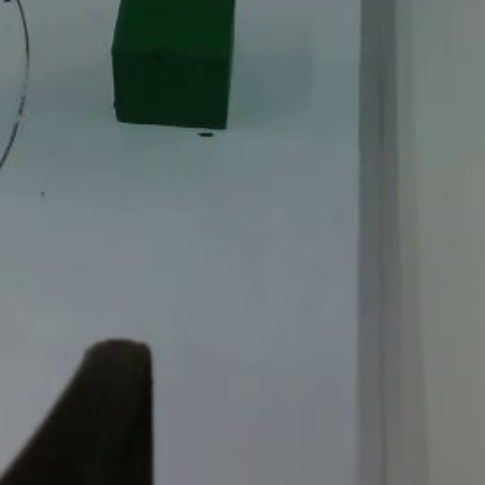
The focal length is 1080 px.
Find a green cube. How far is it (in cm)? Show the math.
Position in the image: (171, 52)
Edges: (112, 45), (231, 54)
Span in the image = sqrt((231 - 112)^2 + (54 - 45)^2) = 119 px
True span ≈ 5.0 cm
Depth = focal length * true span / span in the image = 1080 * 5.0 / 119 = 45.4 cm
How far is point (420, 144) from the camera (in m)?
0.49
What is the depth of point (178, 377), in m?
0.41
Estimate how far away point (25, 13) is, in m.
0.54
